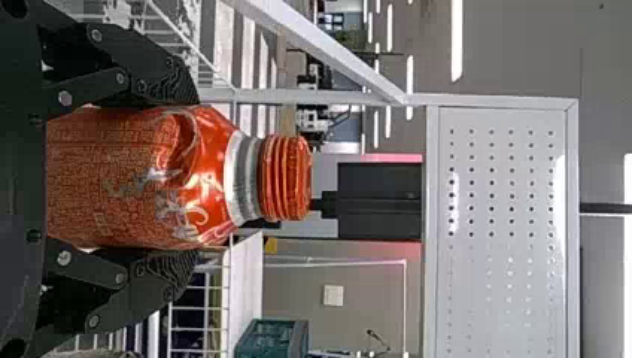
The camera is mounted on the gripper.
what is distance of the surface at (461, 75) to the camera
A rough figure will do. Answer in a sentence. Its depth is about 3.8 m.
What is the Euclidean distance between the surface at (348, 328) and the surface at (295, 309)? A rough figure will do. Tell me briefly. Estimated: 0.3 m.
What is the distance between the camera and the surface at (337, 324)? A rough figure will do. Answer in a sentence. It's roughly 2.0 m from the lens.
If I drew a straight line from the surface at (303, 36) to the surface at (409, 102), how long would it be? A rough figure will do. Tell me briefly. Around 0.2 m.
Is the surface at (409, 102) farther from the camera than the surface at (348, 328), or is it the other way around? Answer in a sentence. The surface at (348, 328) is more distant.
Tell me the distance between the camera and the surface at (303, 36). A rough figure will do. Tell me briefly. 0.2 m or so.
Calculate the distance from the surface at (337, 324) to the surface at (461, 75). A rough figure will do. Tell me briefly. Looks like 3.2 m.
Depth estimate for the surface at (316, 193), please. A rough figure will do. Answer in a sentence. Its depth is about 2.1 m.
